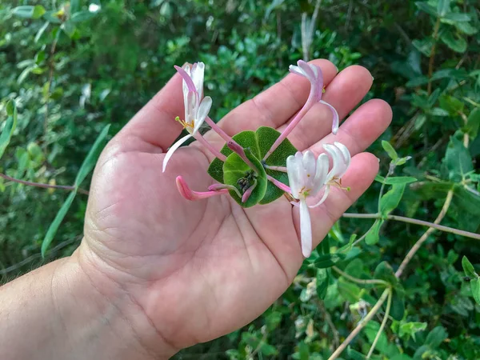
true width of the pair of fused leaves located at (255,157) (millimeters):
38
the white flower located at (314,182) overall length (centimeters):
5.0
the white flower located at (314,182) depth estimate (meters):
0.302
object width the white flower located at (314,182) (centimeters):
2.4
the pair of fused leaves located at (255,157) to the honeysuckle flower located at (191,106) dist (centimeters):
3.9
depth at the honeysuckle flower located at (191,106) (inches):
12.3
